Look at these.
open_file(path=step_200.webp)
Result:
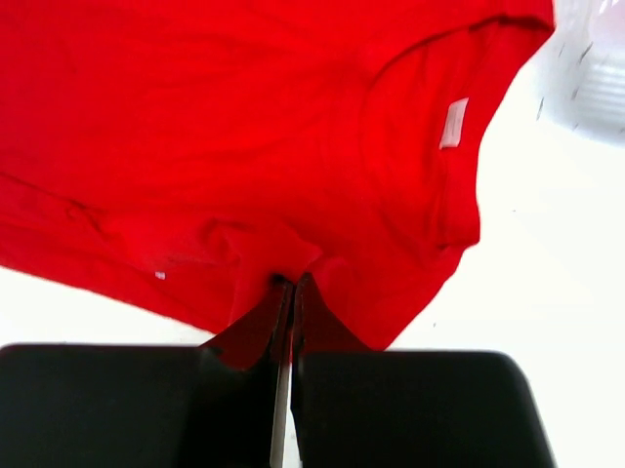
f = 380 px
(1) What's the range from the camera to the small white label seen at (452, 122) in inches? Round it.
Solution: 9
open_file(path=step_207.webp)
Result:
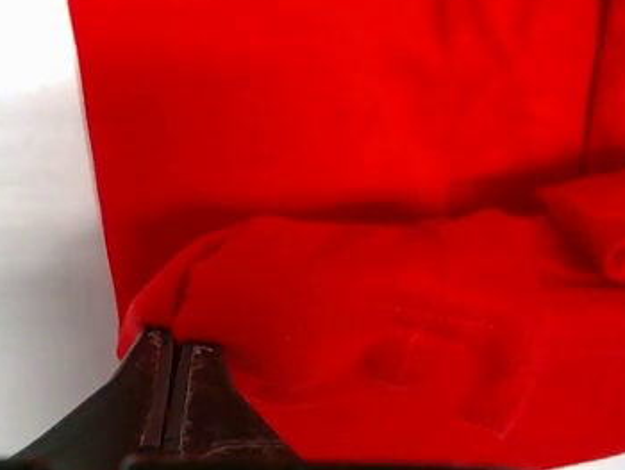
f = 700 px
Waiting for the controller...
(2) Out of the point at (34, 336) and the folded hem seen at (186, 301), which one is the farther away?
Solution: point at (34, 336)
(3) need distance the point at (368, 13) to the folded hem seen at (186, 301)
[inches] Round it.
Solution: 4
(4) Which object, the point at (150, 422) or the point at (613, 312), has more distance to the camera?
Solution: point at (613, 312)
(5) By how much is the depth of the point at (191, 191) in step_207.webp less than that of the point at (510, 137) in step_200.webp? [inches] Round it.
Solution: 2
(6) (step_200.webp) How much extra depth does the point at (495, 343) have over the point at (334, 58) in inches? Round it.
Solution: 2
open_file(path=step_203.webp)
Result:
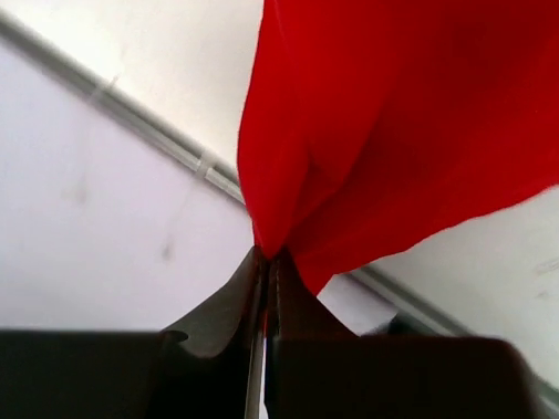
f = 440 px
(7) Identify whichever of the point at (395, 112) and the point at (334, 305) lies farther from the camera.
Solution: point at (334, 305)
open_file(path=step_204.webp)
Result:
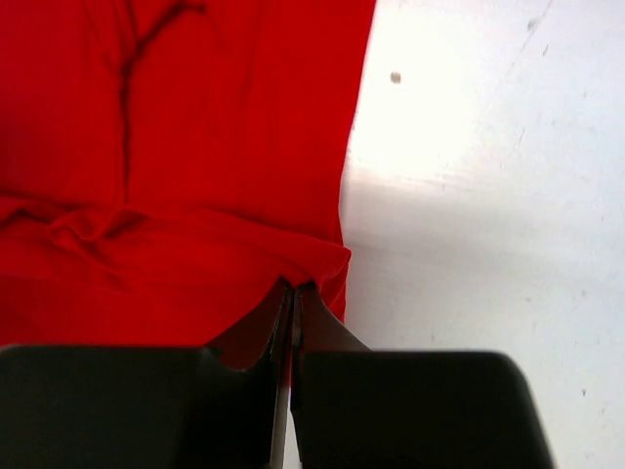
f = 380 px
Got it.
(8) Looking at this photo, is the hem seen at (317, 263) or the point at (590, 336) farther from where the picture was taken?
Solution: point at (590, 336)
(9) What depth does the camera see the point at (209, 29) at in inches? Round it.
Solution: 8
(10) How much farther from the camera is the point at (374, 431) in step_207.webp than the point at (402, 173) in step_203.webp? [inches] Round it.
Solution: 3
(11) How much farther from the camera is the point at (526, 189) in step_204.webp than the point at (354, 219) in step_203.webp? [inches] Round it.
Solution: 2
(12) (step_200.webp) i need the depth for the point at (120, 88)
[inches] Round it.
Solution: 9
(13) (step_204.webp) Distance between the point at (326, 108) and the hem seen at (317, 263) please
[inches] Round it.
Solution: 3
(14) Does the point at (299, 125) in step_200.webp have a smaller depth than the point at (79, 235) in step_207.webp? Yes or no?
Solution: no
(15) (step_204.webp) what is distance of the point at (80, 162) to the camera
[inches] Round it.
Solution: 9
